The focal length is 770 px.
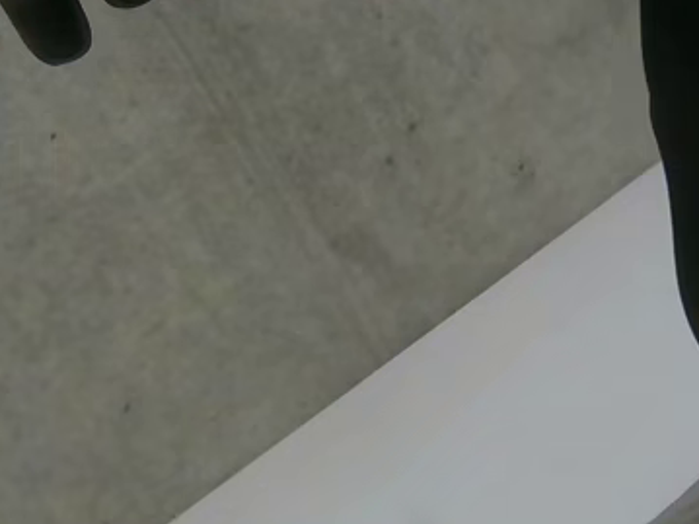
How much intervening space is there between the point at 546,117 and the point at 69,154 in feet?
1.458

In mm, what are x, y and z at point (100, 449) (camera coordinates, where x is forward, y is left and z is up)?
(632, 204, -153)

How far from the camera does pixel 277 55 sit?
671 mm

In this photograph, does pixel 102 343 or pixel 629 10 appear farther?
pixel 629 10

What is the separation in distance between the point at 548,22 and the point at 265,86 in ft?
0.966

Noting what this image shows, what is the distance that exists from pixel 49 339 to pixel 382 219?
301 mm

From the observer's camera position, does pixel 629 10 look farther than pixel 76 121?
Yes

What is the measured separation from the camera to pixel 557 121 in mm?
754

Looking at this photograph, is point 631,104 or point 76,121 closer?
point 76,121

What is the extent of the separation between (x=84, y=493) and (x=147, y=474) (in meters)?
0.051

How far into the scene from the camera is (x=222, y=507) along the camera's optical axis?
620mm

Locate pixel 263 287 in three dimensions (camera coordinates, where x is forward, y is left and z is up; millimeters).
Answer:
(670, 74, -22)

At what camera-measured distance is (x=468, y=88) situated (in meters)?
0.725

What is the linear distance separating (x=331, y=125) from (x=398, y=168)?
0.073 meters

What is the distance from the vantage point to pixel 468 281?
727 mm

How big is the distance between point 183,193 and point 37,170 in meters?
0.116

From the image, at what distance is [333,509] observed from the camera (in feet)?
1.764

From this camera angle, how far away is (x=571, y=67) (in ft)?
2.486

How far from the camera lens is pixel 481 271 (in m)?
0.730

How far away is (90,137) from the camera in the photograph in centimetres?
62.7

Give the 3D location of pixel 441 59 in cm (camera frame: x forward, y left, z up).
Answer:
(71.6, -8.6, 19.2)
